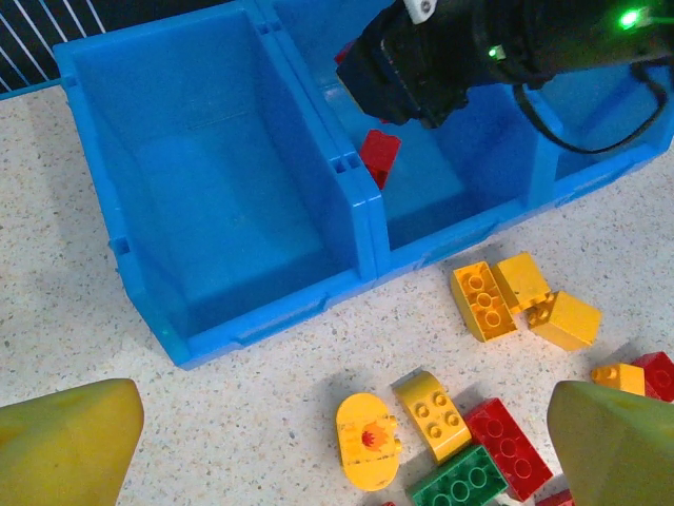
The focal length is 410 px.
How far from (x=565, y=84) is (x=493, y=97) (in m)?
0.17

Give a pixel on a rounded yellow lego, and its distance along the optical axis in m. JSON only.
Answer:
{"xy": [369, 441], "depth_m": 0.284}

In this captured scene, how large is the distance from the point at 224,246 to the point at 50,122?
0.733 feet

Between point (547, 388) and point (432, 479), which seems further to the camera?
point (547, 388)

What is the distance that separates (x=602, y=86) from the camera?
39.4cm

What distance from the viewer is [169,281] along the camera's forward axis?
302 millimetres

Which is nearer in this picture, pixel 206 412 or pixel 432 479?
pixel 432 479

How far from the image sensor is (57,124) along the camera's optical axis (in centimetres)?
39.8

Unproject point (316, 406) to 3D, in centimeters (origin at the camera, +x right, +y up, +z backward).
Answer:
(-1.6, -12.0, -31.9)

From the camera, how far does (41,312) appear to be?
1.079ft

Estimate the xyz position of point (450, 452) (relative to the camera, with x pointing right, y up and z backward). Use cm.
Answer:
(8.3, -14.7, -29.9)

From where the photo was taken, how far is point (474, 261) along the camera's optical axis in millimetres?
377

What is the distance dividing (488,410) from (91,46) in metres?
0.40

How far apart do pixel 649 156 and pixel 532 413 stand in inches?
10.03

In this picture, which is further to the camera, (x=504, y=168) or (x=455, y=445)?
(x=504, y=168)

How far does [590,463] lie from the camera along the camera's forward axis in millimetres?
79

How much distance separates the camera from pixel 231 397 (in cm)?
31.6

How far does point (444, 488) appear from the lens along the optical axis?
0.29 meters
